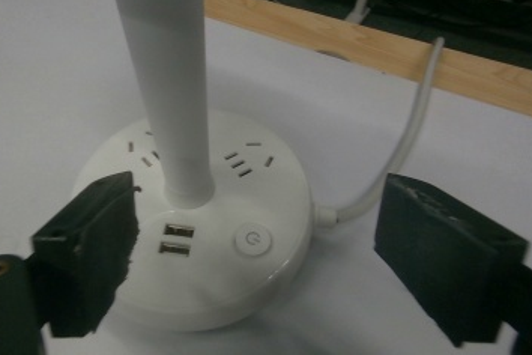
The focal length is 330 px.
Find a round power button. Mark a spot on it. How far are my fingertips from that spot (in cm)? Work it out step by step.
Where the fingertips would meet: at (249, 193), depth ≈ 11.2 cm
Round power button: at (251, 239), depth ≈ 14.0 cm
Forward = object depth − fingertip depth = 14.0 − 11.2 = 2.8 cm
Right of the fingertips ≈ 0.3 cm
Down from the fingertips ≈ 2.2 cm
Total distance = √(forward² + right² + down²) = √(2.8² + 0.3² + 2.2²) = 3.6 cm
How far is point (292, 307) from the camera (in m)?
0.152
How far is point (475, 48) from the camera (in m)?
1.511
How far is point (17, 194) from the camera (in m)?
0.191
